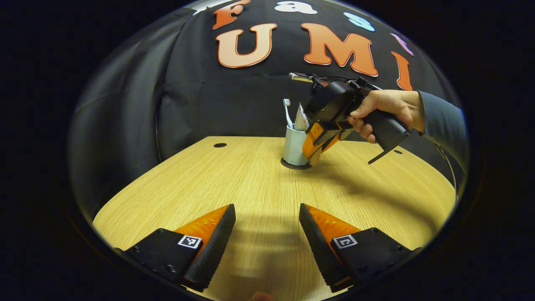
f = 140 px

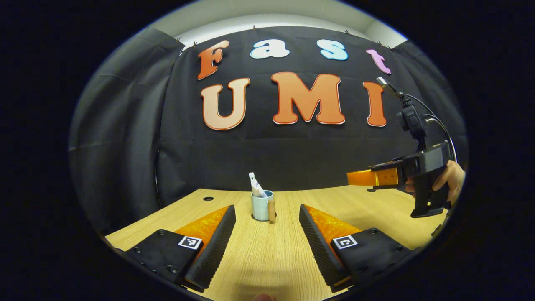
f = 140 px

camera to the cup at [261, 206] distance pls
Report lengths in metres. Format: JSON {"answer_m": 0.339}
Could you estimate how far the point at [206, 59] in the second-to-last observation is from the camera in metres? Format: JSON {"answer_m": 0.425}
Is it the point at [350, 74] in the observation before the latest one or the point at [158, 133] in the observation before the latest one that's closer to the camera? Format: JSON {"answer": "point at [350, 74] in the observation before the latest one"}
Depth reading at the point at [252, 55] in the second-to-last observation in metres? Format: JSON {"answer_m": 0.419}
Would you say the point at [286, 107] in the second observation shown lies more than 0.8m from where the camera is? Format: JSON {"answer": false}
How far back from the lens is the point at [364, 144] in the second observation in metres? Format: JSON {"answer_m": 0.568}
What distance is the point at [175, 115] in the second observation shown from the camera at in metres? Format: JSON {"answer_m": 0.547}
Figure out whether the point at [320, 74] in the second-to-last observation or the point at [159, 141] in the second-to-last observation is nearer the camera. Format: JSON {"answer": "point at [320, 74] in the second-to-last observation"}
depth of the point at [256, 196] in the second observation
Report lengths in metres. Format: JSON {"answer_m": 0.349}
